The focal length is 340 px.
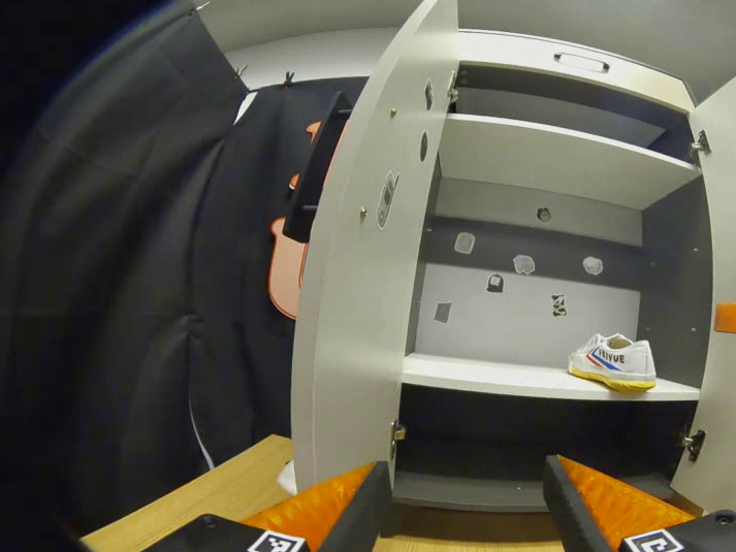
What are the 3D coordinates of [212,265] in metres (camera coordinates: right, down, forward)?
(-0.472, -0.047, 0.913)

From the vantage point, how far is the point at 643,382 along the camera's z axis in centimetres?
27.8

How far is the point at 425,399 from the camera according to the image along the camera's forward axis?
0.630 meters

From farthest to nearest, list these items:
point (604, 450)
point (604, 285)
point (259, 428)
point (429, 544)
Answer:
point (259, 428) → point (604, 285) → point (604, 450) → point (429, 544)

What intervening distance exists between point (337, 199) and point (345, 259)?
41 millimetres

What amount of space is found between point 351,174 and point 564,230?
582 millimetres

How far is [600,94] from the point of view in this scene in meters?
0.437

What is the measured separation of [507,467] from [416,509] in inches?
8.05

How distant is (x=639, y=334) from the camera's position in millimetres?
501

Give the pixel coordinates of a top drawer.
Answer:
(577,56)

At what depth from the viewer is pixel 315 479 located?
155mm

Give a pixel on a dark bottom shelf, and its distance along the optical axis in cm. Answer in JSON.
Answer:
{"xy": [478, 490], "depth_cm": 36.2}

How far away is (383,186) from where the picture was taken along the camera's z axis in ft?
0.817

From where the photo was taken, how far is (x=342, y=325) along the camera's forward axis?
7.88 inches

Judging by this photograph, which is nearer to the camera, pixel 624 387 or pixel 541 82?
pixel 624 387

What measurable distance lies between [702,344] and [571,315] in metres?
0.300

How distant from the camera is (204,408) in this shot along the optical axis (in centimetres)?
82.4

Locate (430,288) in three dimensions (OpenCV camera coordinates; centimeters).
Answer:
(12.9, 2.9, 67.2)

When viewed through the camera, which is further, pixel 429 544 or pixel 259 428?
pixel 259 428
